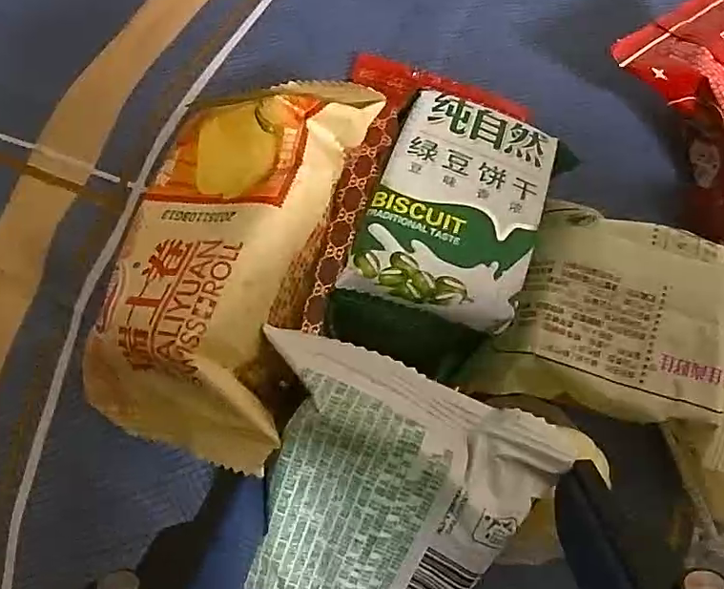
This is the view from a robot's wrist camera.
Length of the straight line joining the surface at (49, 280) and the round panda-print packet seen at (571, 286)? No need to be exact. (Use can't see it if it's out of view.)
can't see it
